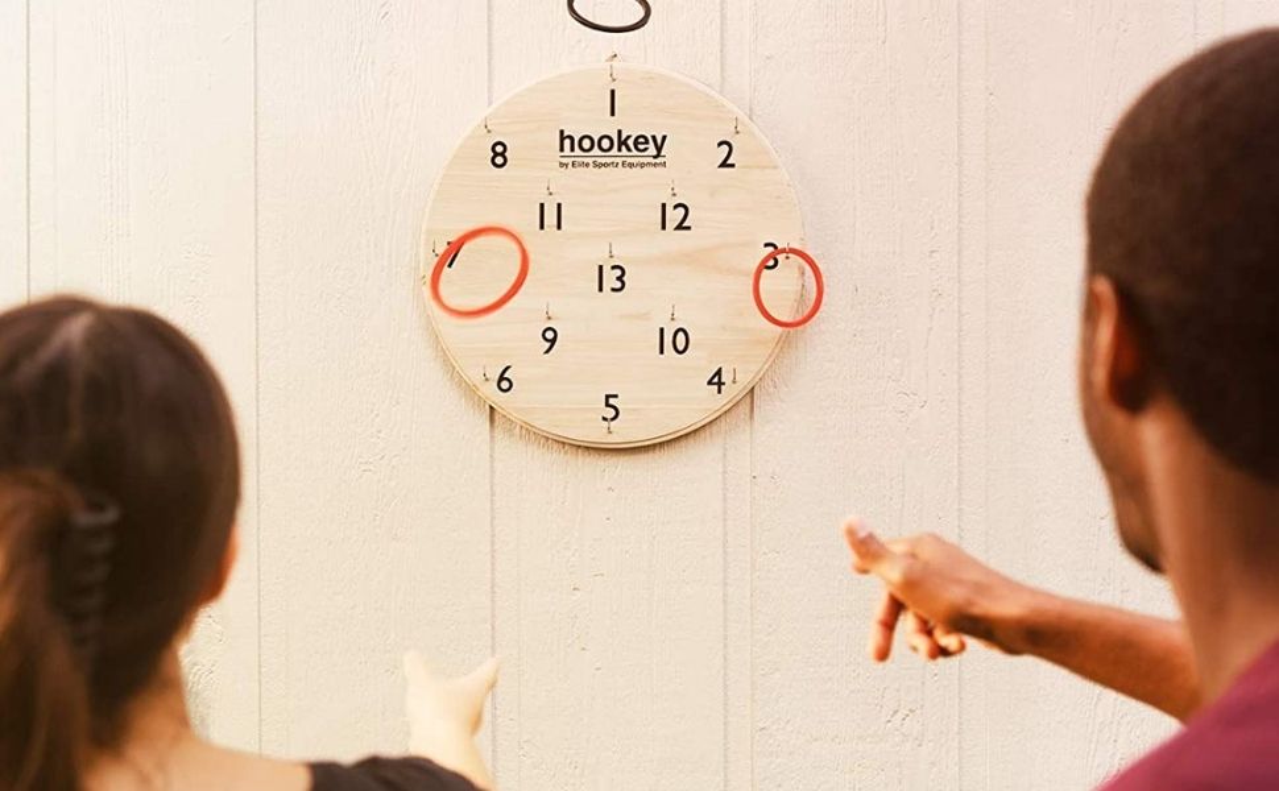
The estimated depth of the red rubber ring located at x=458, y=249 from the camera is 1.78 meters.
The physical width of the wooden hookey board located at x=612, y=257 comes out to 0.35 meters.
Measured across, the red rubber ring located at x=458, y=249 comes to 0.07 meters.
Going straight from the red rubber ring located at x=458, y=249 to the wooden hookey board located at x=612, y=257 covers 0.14 meters.
